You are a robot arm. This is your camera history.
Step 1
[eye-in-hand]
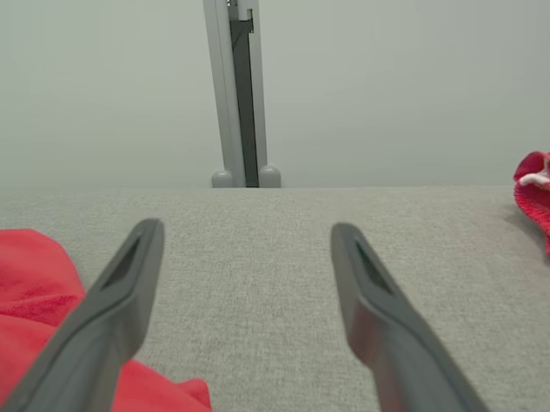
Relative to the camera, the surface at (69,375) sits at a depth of 61mm.
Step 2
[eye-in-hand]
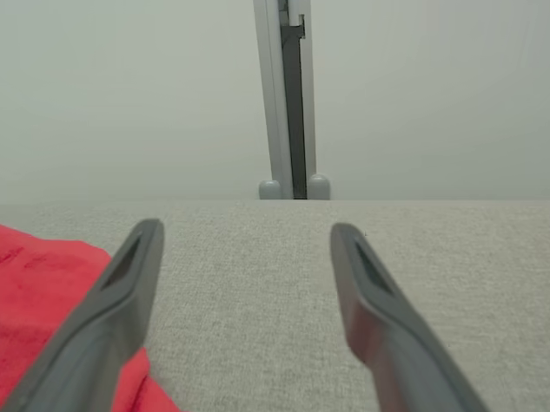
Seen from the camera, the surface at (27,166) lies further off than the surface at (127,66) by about 105mm.
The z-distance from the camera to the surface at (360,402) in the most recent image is 192mm.
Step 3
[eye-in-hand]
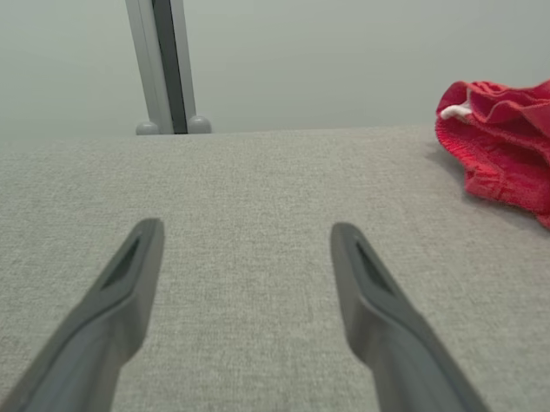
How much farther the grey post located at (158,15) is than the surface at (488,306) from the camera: 449mm.
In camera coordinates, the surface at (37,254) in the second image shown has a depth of 266mm.
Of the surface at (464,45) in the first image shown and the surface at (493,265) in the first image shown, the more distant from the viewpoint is the surface at (464,45) in the first image shown.
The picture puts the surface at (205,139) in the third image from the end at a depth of 735mm.
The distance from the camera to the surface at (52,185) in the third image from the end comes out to 788mm.
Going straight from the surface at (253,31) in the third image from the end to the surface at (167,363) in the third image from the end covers 576mm.
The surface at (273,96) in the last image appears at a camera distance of 694mm.
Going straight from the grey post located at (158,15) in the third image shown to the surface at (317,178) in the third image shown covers 481mm.
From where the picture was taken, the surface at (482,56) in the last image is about 674mm away.
